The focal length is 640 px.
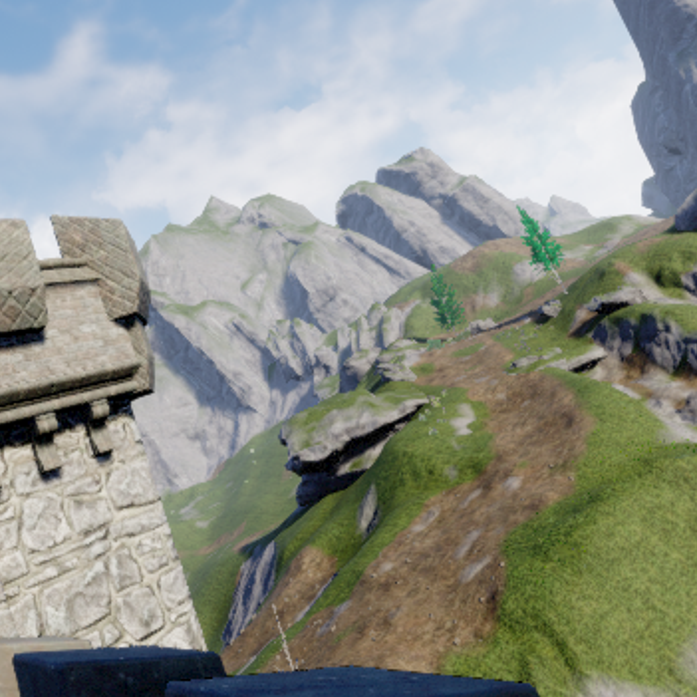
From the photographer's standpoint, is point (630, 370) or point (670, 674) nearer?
point (670, 674)

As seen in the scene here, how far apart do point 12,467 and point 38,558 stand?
1.37m

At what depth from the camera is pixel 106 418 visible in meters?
10.6

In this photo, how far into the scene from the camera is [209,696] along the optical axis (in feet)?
10.5

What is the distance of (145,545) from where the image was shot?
10737 millimetres

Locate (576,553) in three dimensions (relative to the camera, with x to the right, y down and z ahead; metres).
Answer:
(9.23, 8.29, 29.82)

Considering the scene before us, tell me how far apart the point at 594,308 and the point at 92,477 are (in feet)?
188

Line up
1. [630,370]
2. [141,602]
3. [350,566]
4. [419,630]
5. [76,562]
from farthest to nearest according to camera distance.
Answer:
[630,370], [350,566], [419,630], [141,602], [76,562]

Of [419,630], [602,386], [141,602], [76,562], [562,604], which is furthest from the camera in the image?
[602,386]

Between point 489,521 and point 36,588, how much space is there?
97.0 ft

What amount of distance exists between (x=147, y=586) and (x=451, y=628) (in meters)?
22.5

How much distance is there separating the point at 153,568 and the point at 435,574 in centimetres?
2532

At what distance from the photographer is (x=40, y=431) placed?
9.47 m

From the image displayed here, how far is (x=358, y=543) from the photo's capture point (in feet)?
152

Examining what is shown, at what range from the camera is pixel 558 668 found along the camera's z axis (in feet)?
89.1

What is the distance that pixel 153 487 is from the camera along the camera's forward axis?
11285 mm

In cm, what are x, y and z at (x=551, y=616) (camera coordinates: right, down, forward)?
(768, 1033, 2834)

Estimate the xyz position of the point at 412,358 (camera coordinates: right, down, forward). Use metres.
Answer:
(6.54, 0.67, 73.44)

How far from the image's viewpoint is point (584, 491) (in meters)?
34.4

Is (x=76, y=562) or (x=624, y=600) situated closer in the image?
(x=76, y=562)

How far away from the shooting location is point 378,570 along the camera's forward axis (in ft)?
121

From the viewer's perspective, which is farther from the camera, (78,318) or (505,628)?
(505,628)

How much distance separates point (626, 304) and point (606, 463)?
90.7 feet
